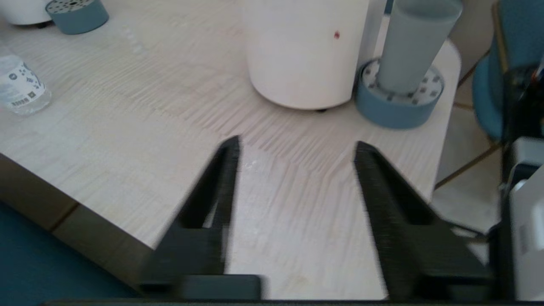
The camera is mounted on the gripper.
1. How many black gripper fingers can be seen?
Two fingers
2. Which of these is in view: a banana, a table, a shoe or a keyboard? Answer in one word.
Table
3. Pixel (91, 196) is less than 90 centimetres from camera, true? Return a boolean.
True
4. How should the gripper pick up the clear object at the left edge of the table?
Gently, around its sides
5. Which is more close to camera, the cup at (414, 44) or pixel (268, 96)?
The cup at (414, 44)
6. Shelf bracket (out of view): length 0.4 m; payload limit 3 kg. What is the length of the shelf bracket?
The shelf bracket is 0.4 m long.
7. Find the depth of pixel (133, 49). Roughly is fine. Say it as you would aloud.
Sixty-two centimetres
